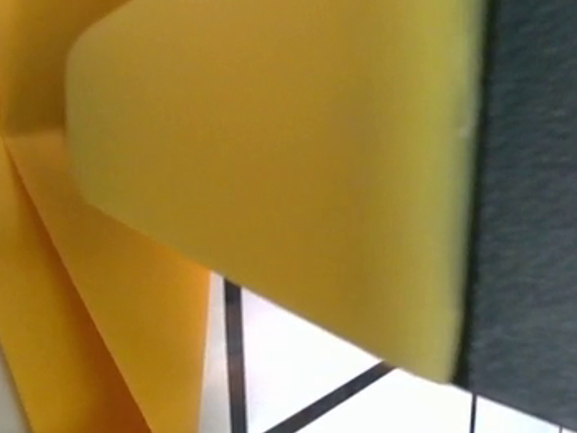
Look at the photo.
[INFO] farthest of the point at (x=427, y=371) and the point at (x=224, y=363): the point at (x=224, y=363)
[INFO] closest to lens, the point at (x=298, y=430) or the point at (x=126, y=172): the point at (x=126, y=172)
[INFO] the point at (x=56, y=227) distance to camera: 73 millimetres
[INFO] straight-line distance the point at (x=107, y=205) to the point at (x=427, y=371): 33 millimetres
